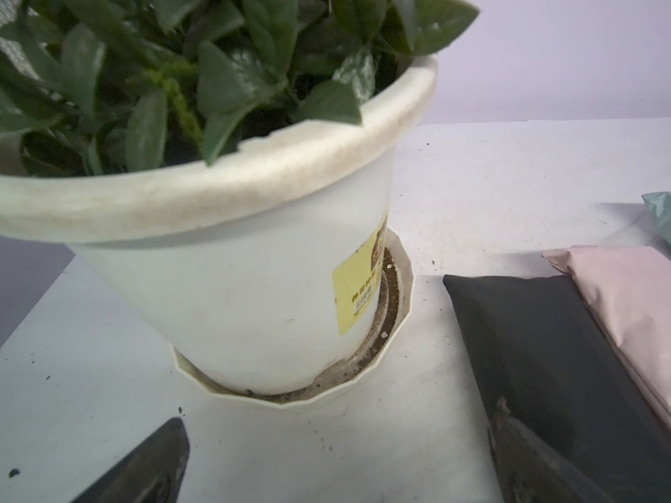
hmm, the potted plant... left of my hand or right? The answer is left.
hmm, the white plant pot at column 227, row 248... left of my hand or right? The answer is left.
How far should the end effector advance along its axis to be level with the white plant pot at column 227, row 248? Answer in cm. Something like 1.3 cm.
